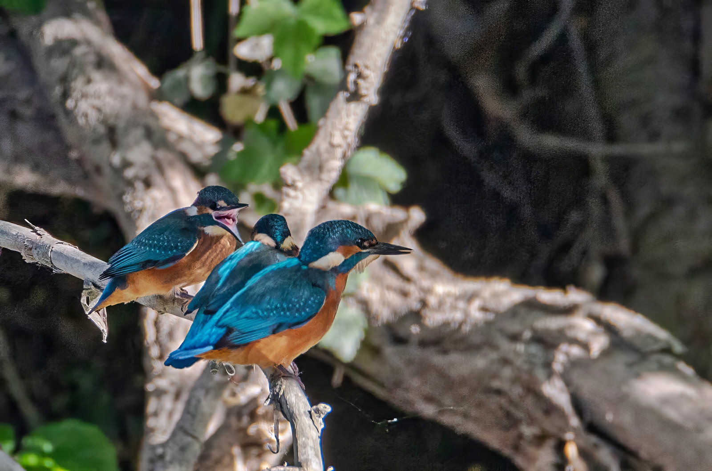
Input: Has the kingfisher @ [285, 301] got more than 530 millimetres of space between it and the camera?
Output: no
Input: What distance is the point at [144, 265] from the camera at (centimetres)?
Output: 44.1 centimetres
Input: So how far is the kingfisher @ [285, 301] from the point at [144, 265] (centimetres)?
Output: 10.3 centimetres
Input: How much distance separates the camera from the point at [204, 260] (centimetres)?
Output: 44.8 centimetres
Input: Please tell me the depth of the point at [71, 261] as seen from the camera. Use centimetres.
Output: 50.9 centimetres
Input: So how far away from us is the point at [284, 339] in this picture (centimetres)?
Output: 40.6 centimetres
